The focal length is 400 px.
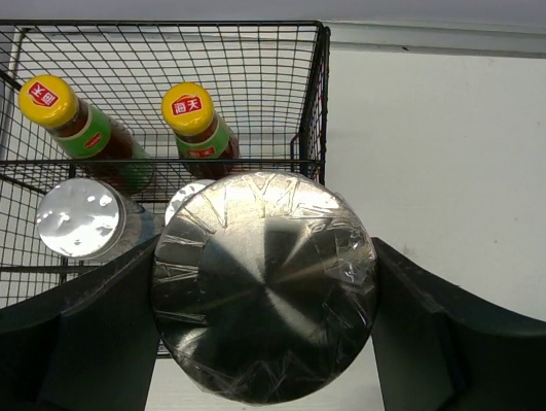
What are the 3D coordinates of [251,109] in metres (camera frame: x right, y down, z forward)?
(-0.026, -0.118, 0.494)

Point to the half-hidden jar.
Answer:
(178, 200)

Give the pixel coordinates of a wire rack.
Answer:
(316, 99)

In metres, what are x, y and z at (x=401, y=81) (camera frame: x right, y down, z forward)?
(0.164, -0.158, 0.505)

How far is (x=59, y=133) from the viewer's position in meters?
0.276

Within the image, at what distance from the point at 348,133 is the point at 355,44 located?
0.126 meters

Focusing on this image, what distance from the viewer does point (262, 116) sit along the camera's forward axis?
493mm

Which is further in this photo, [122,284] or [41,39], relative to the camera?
[41,39]

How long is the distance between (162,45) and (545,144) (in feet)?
1.652

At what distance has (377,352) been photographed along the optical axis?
0.413 ft

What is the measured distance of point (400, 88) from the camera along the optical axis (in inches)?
19.81

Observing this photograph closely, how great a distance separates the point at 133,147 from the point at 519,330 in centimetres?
34.6

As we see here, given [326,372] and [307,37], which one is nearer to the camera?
[326,372]

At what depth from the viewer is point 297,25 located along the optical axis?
0.263m

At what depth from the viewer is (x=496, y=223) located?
1.547ft

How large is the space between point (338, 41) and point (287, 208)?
46.5 cm

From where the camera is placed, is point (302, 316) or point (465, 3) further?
point (465, 3)

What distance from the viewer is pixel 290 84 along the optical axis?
0.504m

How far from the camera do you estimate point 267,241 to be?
11.4 centimetres
